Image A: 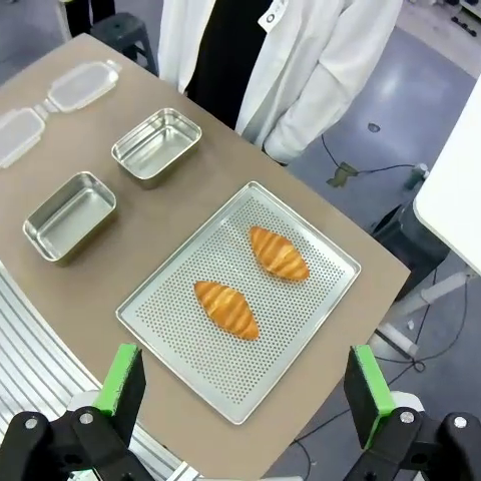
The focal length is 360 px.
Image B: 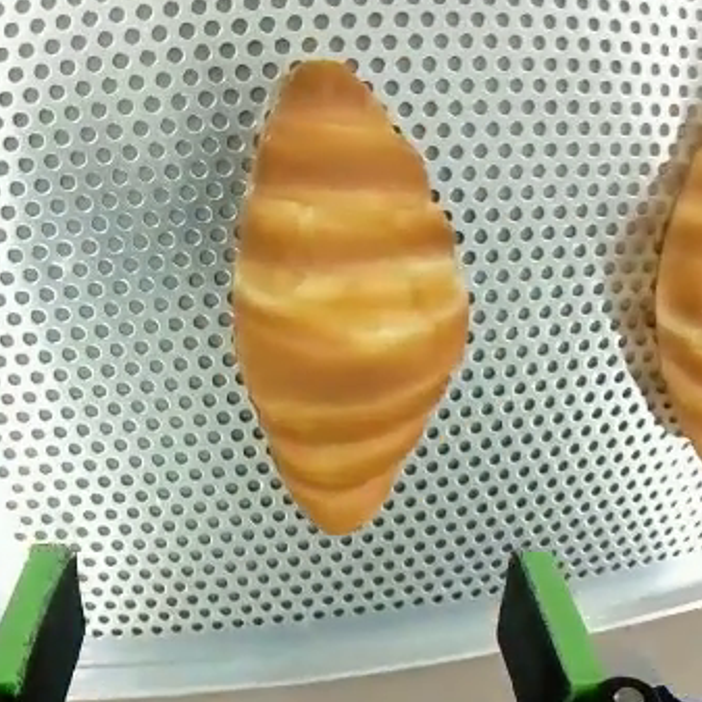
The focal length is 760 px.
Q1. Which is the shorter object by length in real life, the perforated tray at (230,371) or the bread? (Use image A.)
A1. the bread

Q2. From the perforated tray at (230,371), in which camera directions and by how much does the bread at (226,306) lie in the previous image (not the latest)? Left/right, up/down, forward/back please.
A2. left by 0.6cm / up by 12.2cm / back by 0.0cm

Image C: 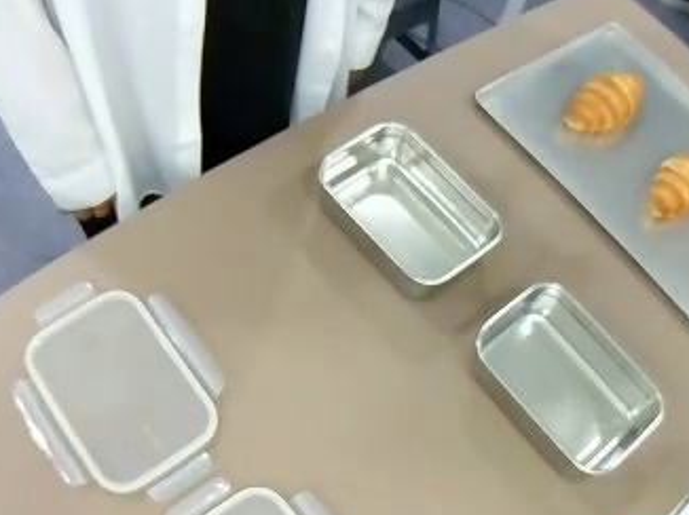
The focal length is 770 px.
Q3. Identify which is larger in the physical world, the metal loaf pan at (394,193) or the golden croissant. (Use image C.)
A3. the metal loaf pan

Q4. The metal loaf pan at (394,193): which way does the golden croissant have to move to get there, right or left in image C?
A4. left

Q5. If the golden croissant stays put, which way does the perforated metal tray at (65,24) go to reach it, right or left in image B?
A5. right

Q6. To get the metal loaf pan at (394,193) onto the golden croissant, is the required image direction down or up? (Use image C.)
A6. up

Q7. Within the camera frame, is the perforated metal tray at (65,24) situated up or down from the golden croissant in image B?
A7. up

